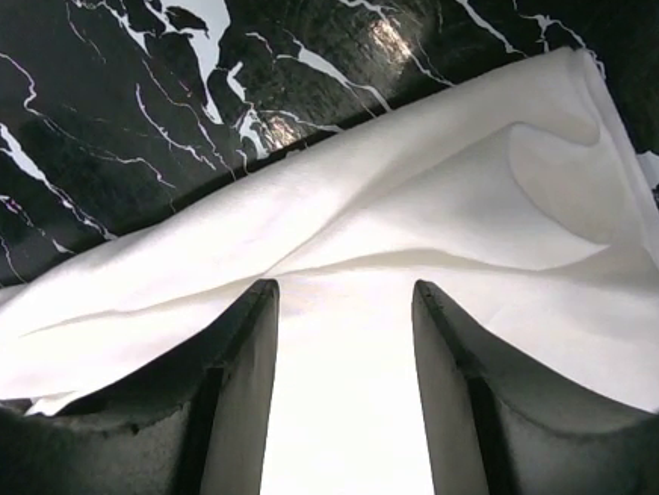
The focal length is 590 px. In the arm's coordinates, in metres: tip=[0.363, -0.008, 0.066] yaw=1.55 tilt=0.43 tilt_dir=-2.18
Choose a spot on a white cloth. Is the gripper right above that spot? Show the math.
White cloth: pixel (498, 189)
Going straight down, the gripper lands at: (389, 210)
Error right in the picture ≈ 0.030 m
Error up in the picture ≈ 0.015 m
Picture right, in the arm's axes = (cos(yaw), sin(yaw)) = (cos(1.55), sin(1.55)) = (0.021, 1.000)
Picture up, in the arm's axes = (-sin(yaw), cos(yaw)) = (-1.000, 0.021)
Move = error right × picture right + error up × picture up = 0.030 × (0.021, 1.000) + 0.015 × (-1.000, 0.021) = (-0.014, 0.030) m
Target = tip + move = (0.363, -0.008) + (-0.014, 0.030) = (0.349, 0.022) m
Length of the move = √((-0.014)² + 0.030²) = 0.033 m
Lined up (within 0.02 m)? 0.033 ≥ 0.02, so no
